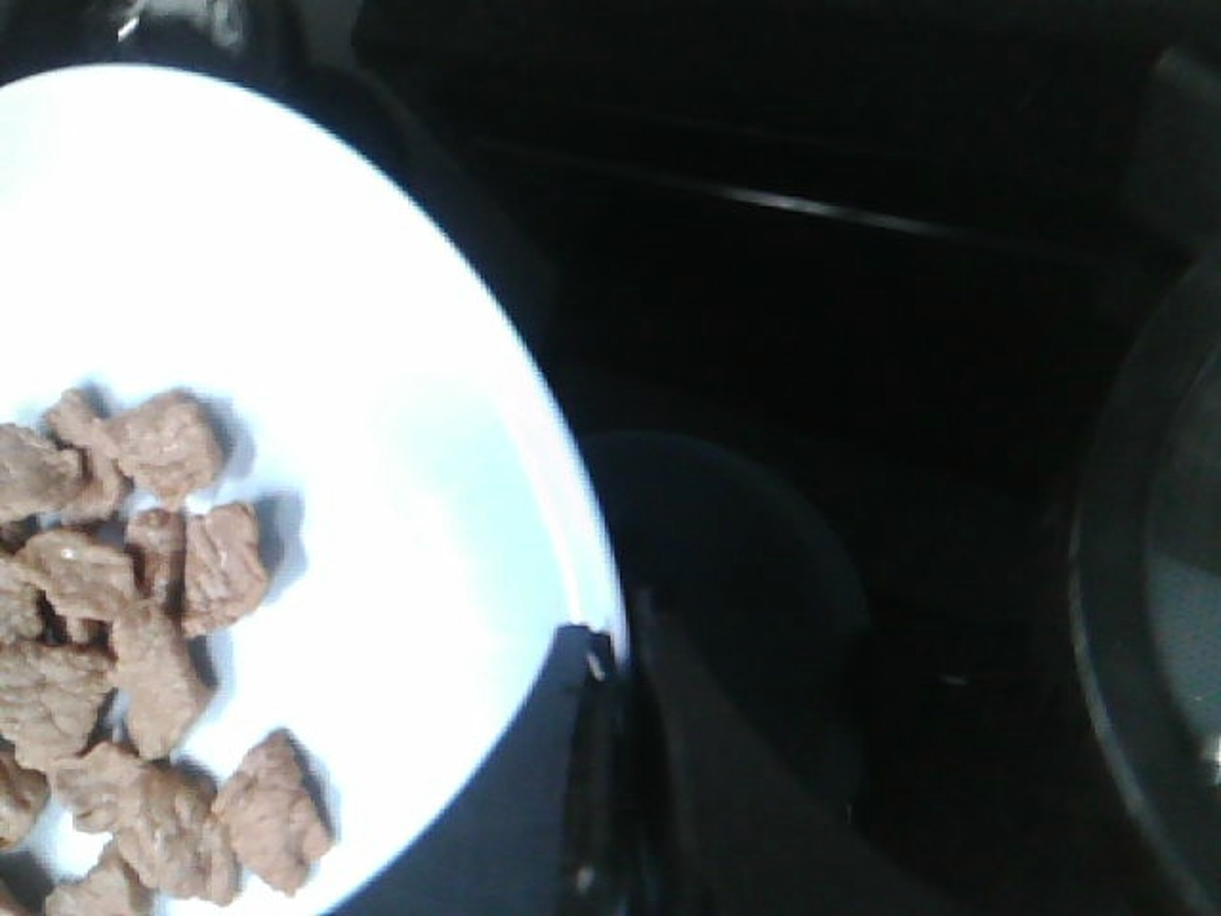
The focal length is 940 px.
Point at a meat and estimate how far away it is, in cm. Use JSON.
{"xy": [264, 806], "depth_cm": 14.2}
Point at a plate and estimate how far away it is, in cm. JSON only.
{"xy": [197, 239], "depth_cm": 14.0}
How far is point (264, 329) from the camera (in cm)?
14.2
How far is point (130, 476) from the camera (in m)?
0.152
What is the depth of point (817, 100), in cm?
23.7
